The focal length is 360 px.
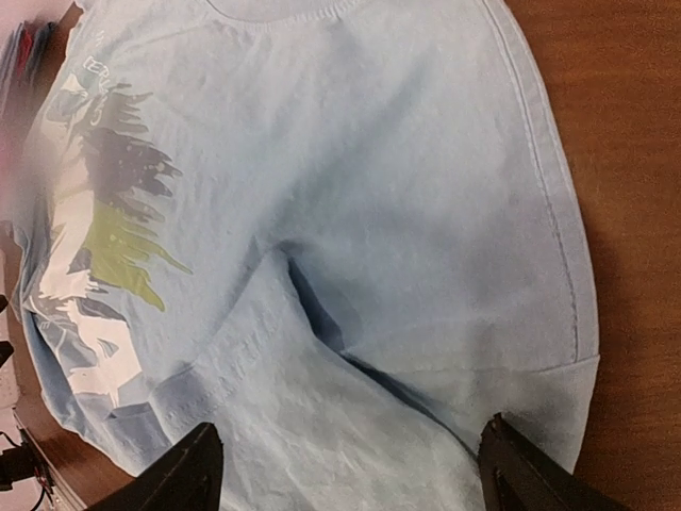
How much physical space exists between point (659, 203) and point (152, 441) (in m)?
0.259

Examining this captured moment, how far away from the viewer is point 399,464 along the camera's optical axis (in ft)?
0.348

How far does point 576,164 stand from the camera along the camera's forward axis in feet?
0.275

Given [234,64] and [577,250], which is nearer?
[577,250]

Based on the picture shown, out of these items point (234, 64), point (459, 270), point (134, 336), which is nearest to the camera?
point (459, 270)

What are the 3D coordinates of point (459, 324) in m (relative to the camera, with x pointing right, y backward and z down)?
(0.032, -0.098, 0.020)

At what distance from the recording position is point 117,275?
0.184m

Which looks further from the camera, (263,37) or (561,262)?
(263,37)

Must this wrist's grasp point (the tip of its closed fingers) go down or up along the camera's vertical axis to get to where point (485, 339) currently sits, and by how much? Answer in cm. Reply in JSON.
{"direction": "up", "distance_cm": 3.1}

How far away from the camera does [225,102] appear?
0.481ft

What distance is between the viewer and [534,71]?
0.285ft

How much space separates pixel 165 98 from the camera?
0.560 ft

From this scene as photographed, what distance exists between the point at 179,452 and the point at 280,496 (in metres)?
0.082

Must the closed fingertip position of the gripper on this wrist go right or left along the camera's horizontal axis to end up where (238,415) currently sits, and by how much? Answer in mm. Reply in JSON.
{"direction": "left", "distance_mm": 46}

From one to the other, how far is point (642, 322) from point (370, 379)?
0.085m

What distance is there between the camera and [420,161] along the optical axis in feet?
0.346

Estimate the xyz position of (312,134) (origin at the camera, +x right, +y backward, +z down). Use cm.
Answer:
(-1.2, -12.3, -4.2)

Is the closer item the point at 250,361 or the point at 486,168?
the point at 486,168

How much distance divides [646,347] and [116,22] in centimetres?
38.3

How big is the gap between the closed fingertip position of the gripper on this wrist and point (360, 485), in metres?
0.036

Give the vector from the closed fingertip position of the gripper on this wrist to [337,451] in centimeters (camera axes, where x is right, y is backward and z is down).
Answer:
(-0.4, -2.3, 1.6)

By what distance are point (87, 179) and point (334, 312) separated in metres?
0.214

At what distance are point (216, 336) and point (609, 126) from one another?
0.161 meters

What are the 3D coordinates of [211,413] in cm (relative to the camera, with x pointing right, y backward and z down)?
(-6.0, -14.3, 7.2)

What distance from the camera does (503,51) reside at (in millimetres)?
91

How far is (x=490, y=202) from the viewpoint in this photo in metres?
0.095

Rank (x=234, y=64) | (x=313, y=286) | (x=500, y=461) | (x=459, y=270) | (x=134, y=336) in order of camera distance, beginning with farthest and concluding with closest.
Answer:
(x=134, y=336) > (x=234, y=64) > (x=313, y=286) > (x=459, y=270) > (x=500, y=461)
